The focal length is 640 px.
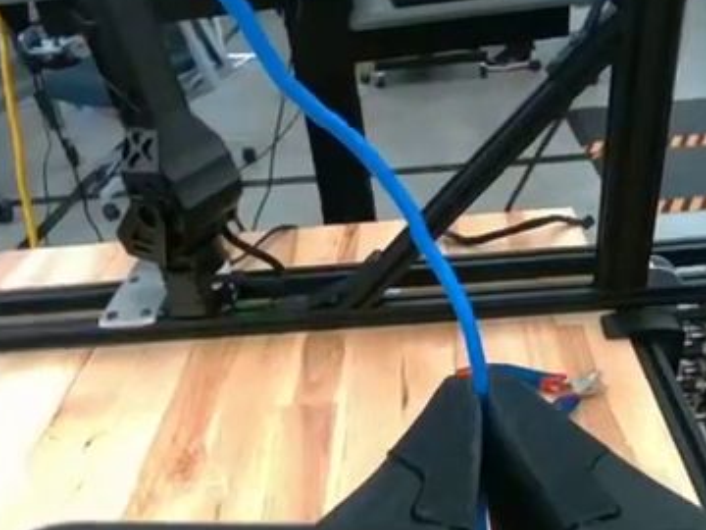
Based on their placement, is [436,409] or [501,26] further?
[501,26]

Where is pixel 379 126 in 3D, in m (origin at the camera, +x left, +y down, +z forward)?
(-0.128, -0.628, 2.942)

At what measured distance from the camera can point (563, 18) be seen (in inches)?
31.83

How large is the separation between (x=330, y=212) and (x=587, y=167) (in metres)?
1.690

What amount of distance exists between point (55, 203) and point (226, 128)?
819 mm

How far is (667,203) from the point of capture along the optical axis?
2037 mm

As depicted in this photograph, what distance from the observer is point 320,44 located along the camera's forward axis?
2.803ft

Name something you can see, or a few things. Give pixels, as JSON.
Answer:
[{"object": "cord", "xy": [369, 156]}]

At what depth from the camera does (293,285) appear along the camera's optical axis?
22.74 inches

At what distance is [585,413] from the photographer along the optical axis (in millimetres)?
425

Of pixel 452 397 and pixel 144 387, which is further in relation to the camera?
pixel 144 387

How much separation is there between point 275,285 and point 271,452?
0.578 feet

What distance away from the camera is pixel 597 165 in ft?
7.732

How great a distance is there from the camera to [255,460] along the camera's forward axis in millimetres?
438

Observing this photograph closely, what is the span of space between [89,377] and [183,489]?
0.536ft

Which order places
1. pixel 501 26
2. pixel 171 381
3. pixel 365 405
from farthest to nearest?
1. pixel 501 26
2. pixel 171 381
3. pixel 365 405

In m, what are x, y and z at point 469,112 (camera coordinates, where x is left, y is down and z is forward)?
(-0.547, -0.704, 2.953)

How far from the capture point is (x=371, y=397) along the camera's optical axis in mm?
469
